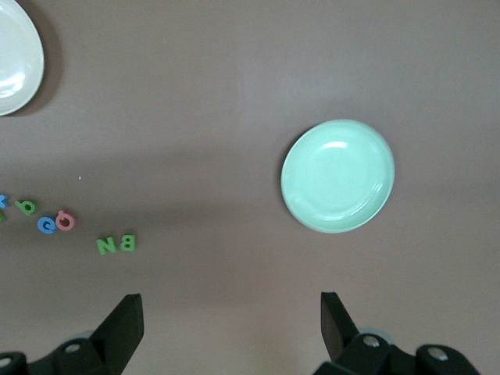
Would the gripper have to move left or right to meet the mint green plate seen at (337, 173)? Right
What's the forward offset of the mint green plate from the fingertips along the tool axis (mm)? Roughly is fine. About 389 mm
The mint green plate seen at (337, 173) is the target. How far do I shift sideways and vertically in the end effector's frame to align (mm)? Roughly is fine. Right 170 mm / up 42 mm
